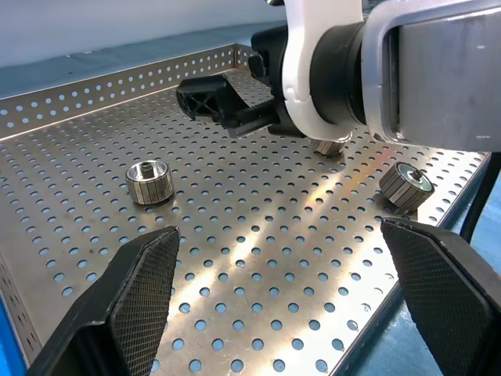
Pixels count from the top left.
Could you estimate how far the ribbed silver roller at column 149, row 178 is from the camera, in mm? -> 264
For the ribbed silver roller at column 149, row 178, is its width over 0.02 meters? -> yes
